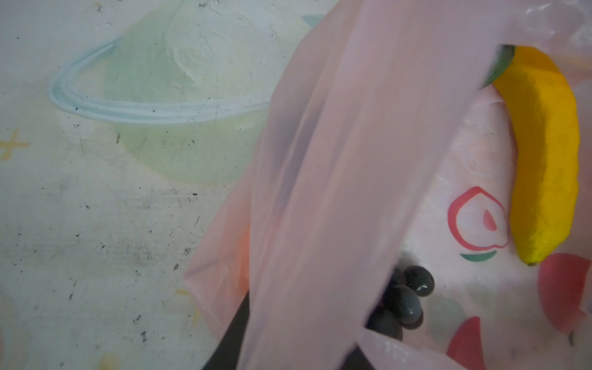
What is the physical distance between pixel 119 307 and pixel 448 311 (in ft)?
0.73

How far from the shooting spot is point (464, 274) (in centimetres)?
15.1

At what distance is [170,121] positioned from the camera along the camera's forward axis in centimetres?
17.5

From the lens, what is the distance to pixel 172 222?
0.15 m

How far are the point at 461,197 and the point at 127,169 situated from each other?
0.868 feet

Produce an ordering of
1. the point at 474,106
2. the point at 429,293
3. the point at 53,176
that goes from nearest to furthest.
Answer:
1. the point at 429,293
2. the point at 53,176
3. the point at 474,106

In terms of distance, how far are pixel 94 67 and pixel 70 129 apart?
0.193 ft

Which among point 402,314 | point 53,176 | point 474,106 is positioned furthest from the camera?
point 474,106

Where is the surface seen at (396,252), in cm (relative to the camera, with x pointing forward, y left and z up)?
(14.3, -7.4, -4.8)

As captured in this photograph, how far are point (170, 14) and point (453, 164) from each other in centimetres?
29.3

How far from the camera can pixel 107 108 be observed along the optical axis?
0.18 meters

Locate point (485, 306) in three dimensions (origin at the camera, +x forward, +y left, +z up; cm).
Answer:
(14.6, -13.8, -8.4)

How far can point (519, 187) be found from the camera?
0.528 feet

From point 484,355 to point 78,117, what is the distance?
34.6 centimetres

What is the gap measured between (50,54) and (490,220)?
0.40 metres

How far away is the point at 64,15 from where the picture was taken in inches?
7.90

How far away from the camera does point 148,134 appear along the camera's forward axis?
171mm

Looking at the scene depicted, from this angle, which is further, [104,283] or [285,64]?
[285,64]

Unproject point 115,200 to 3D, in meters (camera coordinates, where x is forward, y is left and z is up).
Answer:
(0.156, 0.130, -0.016)

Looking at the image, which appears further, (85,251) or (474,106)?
(474,106)

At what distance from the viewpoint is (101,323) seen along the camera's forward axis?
13.5 centimetres

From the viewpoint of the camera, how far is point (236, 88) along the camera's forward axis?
0.19 meters

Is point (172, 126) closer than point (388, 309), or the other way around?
point (388, 309)
